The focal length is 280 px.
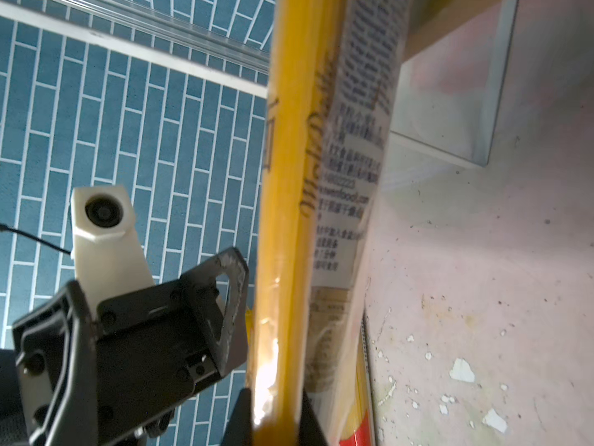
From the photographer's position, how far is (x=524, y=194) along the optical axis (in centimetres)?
22.6

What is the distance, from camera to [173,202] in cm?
63.3

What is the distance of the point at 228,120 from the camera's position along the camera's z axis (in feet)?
2.26

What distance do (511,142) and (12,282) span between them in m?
0.80

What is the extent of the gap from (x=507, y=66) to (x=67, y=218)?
71.8cm

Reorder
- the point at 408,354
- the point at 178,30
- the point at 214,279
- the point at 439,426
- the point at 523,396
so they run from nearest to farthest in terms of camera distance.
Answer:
the point at 214,279, the point at 523,396, the point at 439,426, the point at 408,354, the point at 178,30

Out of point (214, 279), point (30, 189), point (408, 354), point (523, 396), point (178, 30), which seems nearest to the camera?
point (214, 279)

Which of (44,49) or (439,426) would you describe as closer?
(439,426)

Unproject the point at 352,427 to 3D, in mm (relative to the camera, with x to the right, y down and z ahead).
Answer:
(60, 212, 306)

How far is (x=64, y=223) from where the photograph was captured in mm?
540

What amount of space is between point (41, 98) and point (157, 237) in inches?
13.37

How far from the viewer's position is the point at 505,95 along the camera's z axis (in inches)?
9.92

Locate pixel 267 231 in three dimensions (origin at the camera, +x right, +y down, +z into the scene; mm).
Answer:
(-7, 2, 60)

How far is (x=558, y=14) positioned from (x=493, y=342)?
0.23m

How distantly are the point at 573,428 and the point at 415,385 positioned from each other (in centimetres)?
11.6

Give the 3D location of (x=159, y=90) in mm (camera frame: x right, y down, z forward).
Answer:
(-313, -279, 622)

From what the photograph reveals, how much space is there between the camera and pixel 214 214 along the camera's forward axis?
67.5cm

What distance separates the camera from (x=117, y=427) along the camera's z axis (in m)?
0.12

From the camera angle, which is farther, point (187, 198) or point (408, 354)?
point (187, 198)

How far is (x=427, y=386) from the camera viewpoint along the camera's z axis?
0.876 feet

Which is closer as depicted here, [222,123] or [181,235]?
[181,235]

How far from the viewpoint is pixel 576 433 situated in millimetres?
178

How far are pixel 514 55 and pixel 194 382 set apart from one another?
1.067 ft
